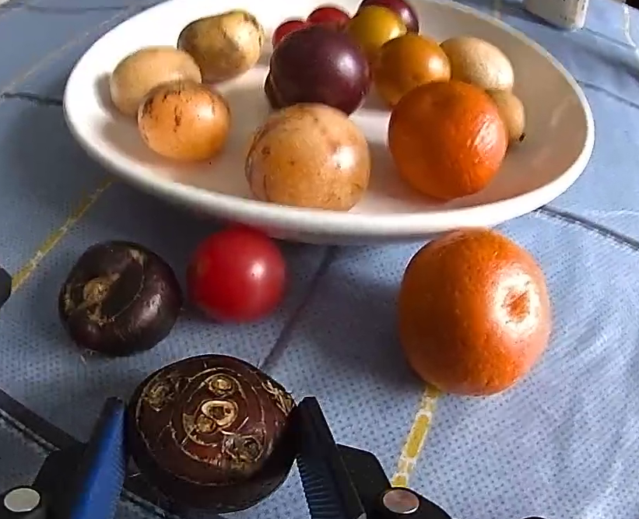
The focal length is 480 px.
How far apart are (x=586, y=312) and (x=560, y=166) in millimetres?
55

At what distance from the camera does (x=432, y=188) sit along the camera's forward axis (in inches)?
6.74

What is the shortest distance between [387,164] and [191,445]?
0.14m

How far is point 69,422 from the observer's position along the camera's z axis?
126 millimetres

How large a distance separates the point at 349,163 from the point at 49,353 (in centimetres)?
11.9

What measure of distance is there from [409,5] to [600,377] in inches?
9.09

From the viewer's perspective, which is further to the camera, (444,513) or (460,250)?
(460,250)

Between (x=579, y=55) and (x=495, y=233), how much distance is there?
0.32 m

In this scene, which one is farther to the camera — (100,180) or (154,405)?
(100,180)

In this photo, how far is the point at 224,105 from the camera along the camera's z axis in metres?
0.18

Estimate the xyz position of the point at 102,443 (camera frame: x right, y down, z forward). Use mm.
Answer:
(-44, 38, 87)

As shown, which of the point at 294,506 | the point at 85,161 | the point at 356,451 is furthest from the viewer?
the point at 85,161

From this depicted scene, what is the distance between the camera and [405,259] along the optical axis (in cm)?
17.5

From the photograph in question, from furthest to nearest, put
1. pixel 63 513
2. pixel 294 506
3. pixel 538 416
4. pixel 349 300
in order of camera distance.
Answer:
pixel 349 300 → pixel 538 416 → pixel 294 506 → pixel 63 513

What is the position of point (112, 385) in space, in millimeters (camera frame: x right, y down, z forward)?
(-64, 40, 136)

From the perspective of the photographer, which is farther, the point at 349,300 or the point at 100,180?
the point at 100,180

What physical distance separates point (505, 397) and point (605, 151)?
181mm

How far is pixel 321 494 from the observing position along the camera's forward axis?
9.0cm

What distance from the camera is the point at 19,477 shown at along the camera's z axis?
0.11 metres

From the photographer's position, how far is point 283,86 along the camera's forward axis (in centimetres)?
17.4

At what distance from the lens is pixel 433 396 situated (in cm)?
14.0

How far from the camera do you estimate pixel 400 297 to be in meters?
0.14

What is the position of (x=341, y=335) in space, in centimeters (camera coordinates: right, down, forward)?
(0.7, 2.4, 15.3)
